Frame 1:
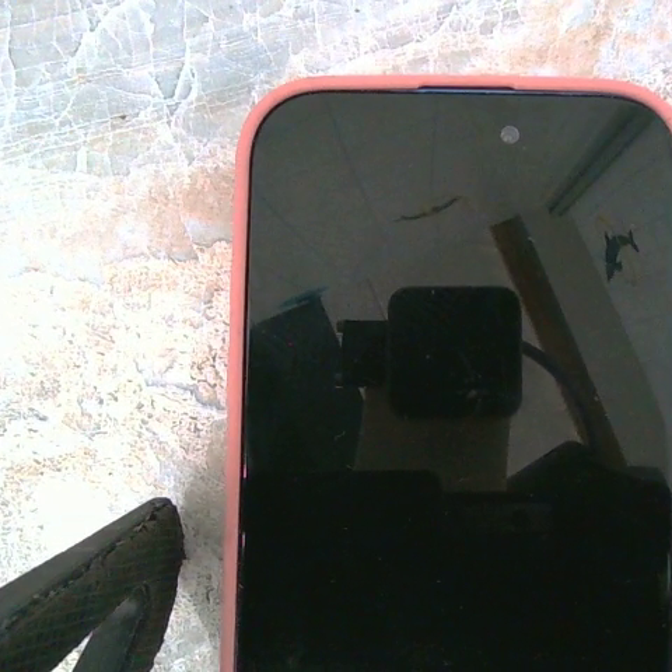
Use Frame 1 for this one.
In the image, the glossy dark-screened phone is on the right.
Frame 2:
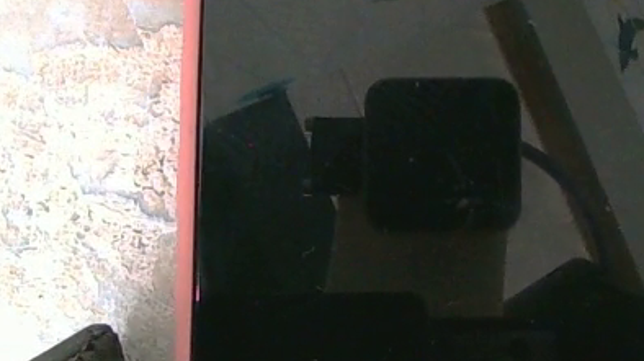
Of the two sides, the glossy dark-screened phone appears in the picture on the right.
